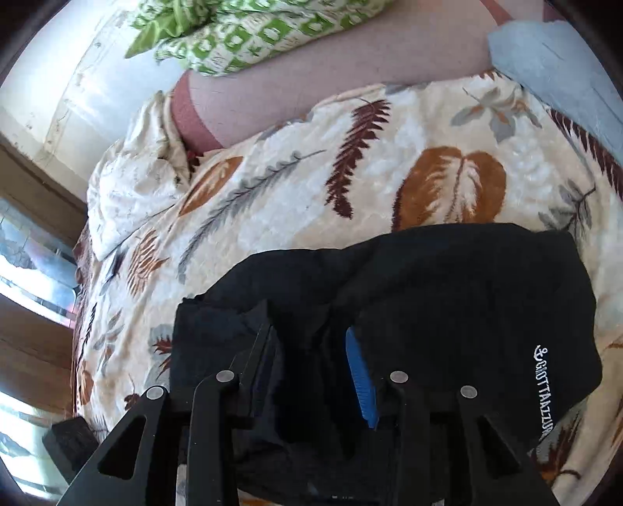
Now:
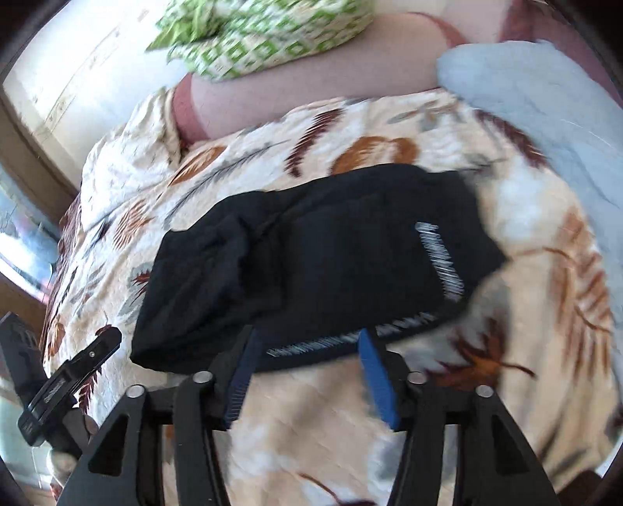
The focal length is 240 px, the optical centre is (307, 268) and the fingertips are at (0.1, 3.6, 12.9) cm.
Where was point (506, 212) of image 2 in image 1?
[606, 285]
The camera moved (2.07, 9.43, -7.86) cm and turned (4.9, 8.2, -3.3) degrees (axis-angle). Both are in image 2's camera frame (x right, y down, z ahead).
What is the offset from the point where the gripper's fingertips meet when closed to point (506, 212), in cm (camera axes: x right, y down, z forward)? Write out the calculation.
Same point in image 1: (606, 285)
Lens distortion: too large to triangulate
Depth: about 18.5 cm
Right of the camera: about 21.2 cm
Down from the camera: about -5.9 cm
Offset = (right, down, depth) - fingertips = (21.2, -5.9, 18.5) - (0.1, 3.6, 12.9) = (21.1, -9.5, 5.6) cm
Between the fingers? no
